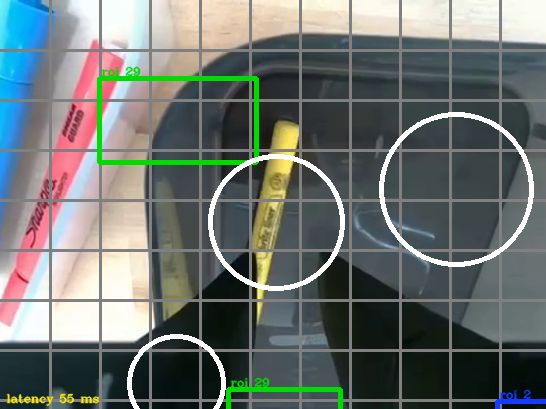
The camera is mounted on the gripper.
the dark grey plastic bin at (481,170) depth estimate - 6.0 inches
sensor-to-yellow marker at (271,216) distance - 5.5 inches
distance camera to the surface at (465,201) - 6.2 inches
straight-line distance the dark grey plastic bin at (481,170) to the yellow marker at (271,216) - 3.5 inches
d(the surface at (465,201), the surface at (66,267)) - 6.9 inches
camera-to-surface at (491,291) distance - 7.0 inches
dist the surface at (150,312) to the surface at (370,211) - 4.3 inches
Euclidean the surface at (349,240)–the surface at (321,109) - 2.3 inches
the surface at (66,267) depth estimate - 6.2 inches
